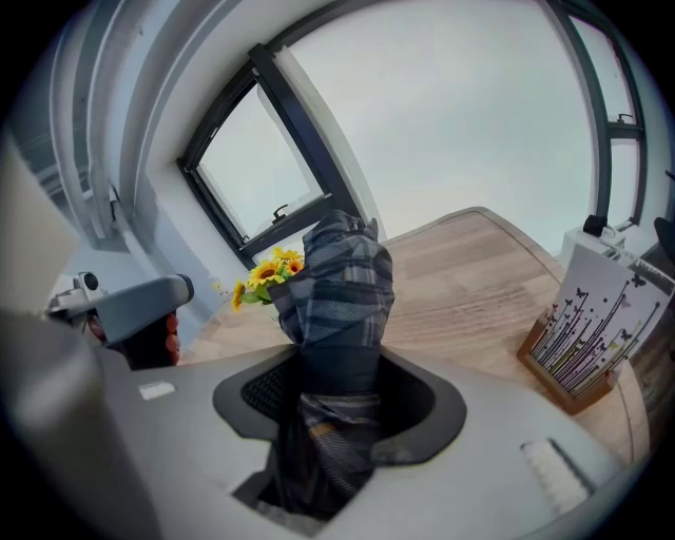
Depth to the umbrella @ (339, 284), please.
About 0.078 m.
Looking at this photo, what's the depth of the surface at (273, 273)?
About 0.325 m.
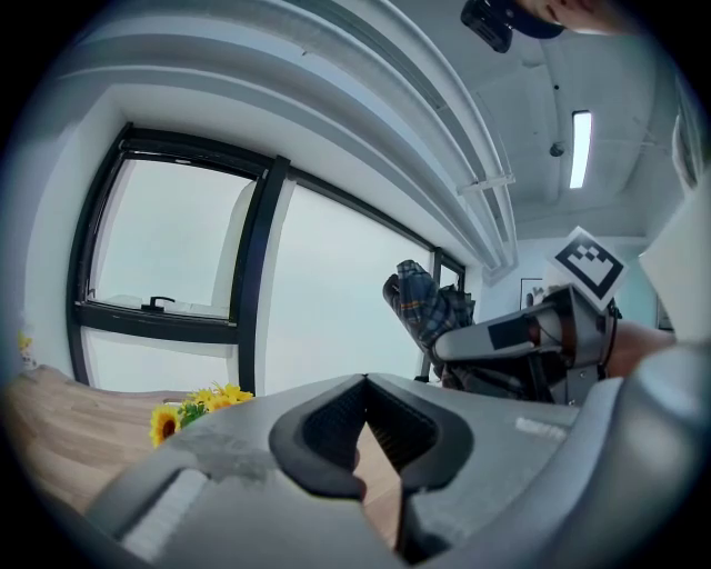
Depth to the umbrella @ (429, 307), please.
About 0.161 m.
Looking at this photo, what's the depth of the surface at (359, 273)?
About 1.138 m.
